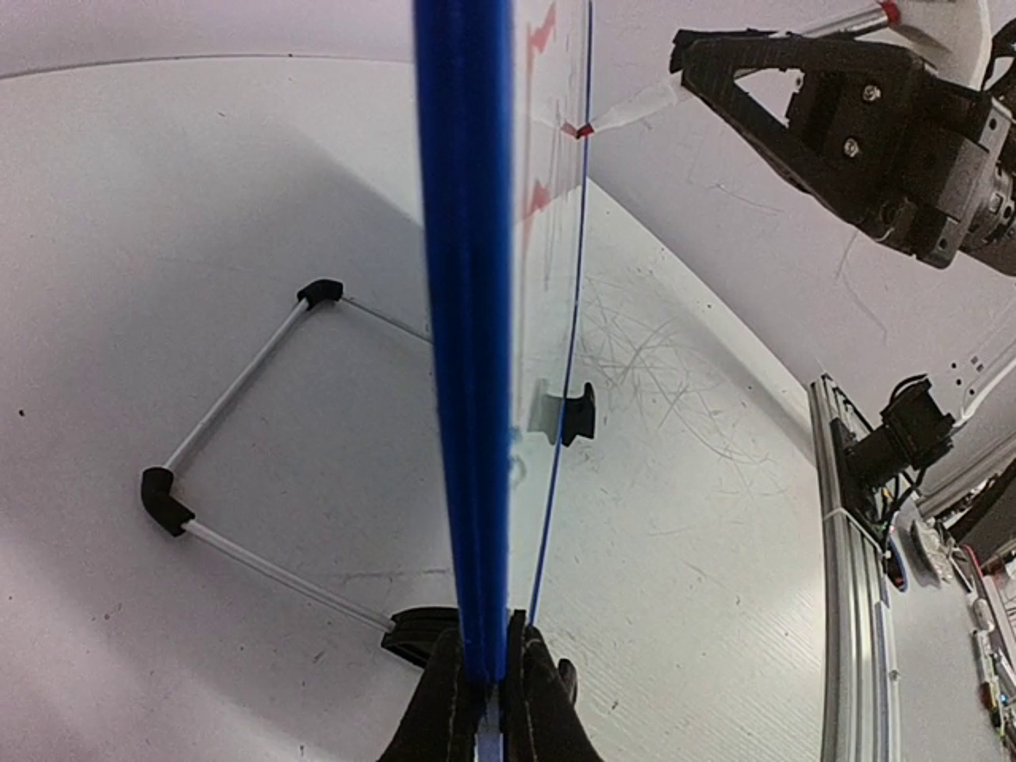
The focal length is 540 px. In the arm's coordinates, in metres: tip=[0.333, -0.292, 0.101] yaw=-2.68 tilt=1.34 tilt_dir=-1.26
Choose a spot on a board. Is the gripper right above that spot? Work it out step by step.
Board: at (502, 64)
Where the gripper would land: (341, 719)
Offset right in the image: about -0.049 m (measured parallel to the ground, though from here the point appears right of the landing spot)
Offset up in the image: about 0.001 m
Image right, in the arm's axes = (cos(yaw), sin(yaw)) = (cos(-2.68), sin(-2.68)) = (-0.895, -0.445)
Image up, in the arm's axes = (-sin(yaw), cos(yaw)) = (0.445, -0.895)
Move = offset right * image right + offset up * image up = -0.049 * (-0.895, -0.445) + 0.001 * (0.445, -0.895) = (0.044, 0.021) m
New position = tip + move = (0.333, -0.292) + (0.044, 0.021) = (0.377, -0.271) m
Distance to move = sqrt(0.044^2 + 0.021^2) = 0.049 m
Lined up (within 0.02 m)? 0.049 >= 0.02, so no
